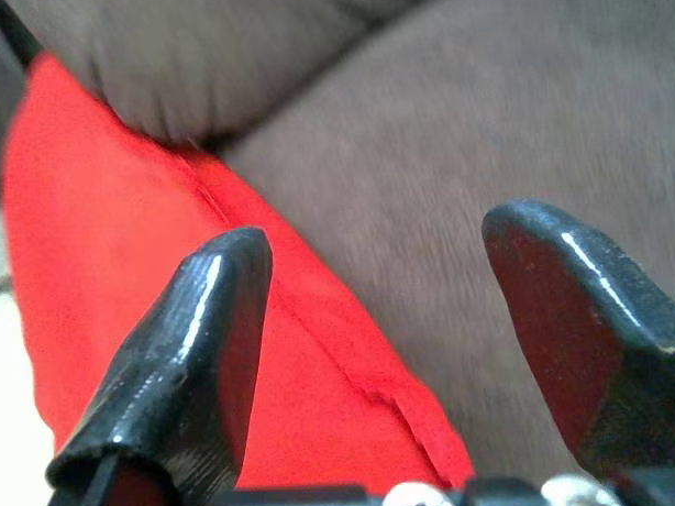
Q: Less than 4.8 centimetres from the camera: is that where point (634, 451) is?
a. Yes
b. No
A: b
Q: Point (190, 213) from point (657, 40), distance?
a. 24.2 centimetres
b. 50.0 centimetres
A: a
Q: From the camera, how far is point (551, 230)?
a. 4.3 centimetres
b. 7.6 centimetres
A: b
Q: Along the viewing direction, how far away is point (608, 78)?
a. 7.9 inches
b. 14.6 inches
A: a
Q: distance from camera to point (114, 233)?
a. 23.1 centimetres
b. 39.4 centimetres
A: a
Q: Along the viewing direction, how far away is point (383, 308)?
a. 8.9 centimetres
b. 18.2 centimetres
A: b
